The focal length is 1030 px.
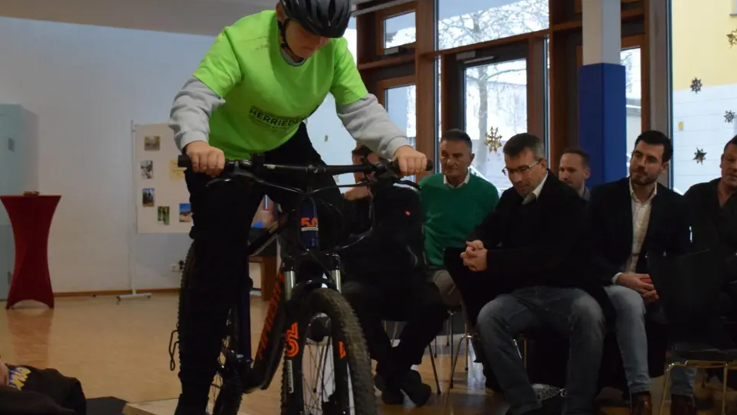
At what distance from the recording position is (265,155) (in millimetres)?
3034

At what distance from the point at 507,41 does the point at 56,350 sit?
14.8 feet

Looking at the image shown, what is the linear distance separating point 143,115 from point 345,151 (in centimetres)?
240

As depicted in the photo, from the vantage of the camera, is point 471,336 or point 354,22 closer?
point 471,336

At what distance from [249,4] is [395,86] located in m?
1.65

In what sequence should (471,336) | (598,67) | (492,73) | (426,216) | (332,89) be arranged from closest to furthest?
(332,89) → (471,336) → (426,216) → (598,67) → (492,73)

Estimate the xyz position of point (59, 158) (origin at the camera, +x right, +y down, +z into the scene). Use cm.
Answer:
(-328, -53, 1114)

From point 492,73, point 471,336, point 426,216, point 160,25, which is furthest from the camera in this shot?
point 160,25

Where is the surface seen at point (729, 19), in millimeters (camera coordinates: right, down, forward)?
(2491, -1293, 6984)

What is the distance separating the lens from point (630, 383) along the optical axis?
404 centimetres

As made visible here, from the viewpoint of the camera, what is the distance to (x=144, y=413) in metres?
3.70

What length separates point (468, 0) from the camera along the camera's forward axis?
9190 millimetres

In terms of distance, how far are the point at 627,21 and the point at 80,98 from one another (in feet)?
20.2

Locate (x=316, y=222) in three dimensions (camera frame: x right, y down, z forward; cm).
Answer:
(-13, 4, 265)

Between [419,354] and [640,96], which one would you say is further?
[640,96]

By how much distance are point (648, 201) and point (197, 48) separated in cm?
834

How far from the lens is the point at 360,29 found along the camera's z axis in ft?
34.6

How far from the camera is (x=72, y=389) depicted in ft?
7.50

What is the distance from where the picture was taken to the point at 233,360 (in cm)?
308

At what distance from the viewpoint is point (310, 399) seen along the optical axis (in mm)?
2581

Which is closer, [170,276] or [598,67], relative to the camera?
[598,67]

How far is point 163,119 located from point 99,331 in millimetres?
4423

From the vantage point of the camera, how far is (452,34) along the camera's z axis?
948cm
